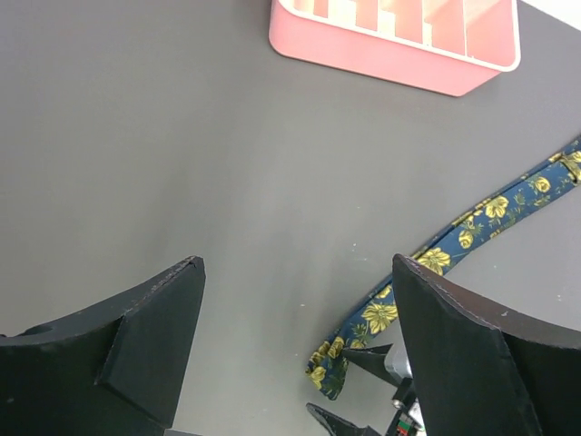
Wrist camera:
**Question:** Which has the larger depth value, point [178, 293] or point [274, 331]? Tell me briefly.
**Answer:** Probably point [274, 331].

**Question:** the depth at point [246, 88]? Use inches. Tell me briefly.
**Answer:** Point [246, 88] sits about 16.5 in away.

**Question:** In this photo, does point [29, 163] lie less than 20 in from the point the shot was taken from? Reply YES or NO.
**Answer:** YES.

**Question:** Which is further off, point [12, 300] or point [430, 260]? Tell me briefly.
**Answer:** The farther one is point [430, 260].

**Question:** Estimate the distance that separates point [178, 293] and point [274, 331]. Use inches. Tell me briefly.
**Answer:** Approximately 10.9 in.

**Question:** Estimate the real-world distance between point [12, 300] and point [1, 329]. Use inches. Tell me briefly.
**Answer:** That's roughly 1.0 in.

**Question:** How far away does point [1, 329] sit from the point where this was shot? Use inches. Tell me briefly.
**Answer:** 12.4 in, roughly.

